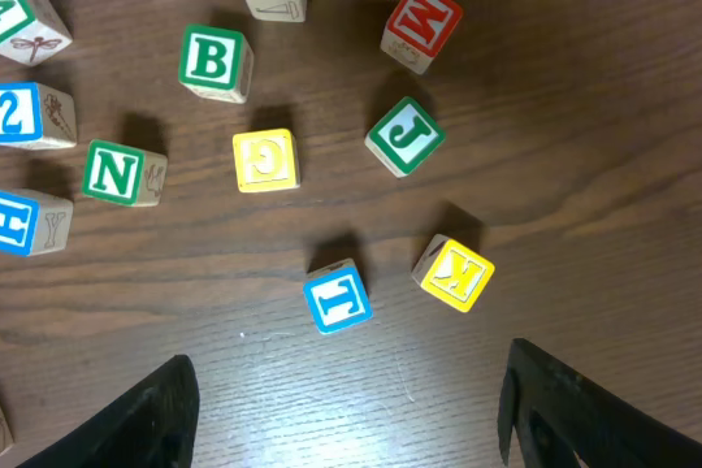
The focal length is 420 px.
If this image loads line by line from the top down, which of the blue-faced cube at <334, 287> or the yellow cube at <264, 148> appears on screen first?

the yellow cube

Scanning the image right to left, which of the yellow cube at <264, 148> or the block at <406, 135> would the arm reach last?

the yellow cube

If the yellow cube at <264, 148> were mistakenly moved to exactly where the block at <406, 135> is, would it shift to the right or left?

right

